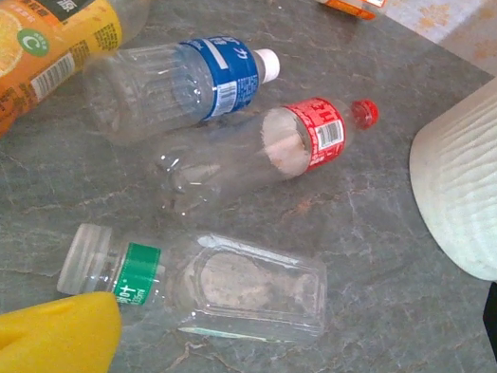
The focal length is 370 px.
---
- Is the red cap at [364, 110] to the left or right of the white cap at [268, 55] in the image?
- right
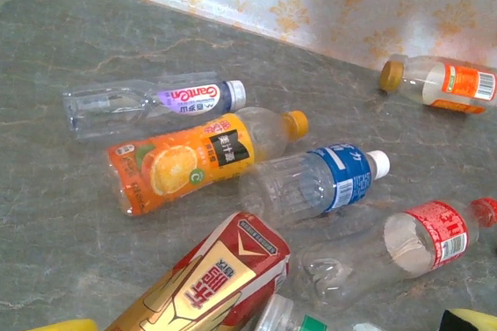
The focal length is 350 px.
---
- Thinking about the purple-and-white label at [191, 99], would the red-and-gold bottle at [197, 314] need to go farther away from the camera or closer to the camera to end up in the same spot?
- farther
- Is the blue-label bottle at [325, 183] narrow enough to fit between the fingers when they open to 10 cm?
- yes
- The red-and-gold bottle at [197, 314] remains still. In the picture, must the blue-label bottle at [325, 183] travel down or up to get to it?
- down
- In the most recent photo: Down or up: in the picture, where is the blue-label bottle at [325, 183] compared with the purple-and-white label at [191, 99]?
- down
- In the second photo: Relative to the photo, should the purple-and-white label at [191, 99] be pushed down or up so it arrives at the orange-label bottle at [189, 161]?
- down
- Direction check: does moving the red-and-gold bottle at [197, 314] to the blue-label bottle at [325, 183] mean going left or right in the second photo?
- right
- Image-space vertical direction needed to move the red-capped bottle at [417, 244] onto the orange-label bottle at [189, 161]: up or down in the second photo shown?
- up
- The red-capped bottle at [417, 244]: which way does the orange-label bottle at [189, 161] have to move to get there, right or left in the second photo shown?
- right
